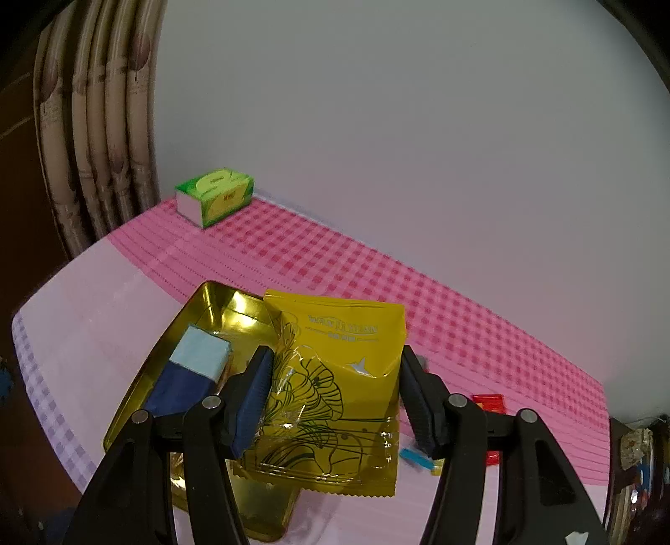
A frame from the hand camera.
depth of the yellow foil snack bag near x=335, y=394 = 0.095 metres
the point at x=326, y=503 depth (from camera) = 0.186 metres
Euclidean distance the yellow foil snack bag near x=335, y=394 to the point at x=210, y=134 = 0.653 metres
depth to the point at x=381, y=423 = 0.094 metres
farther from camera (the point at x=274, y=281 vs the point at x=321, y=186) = the point at x=321, y=186
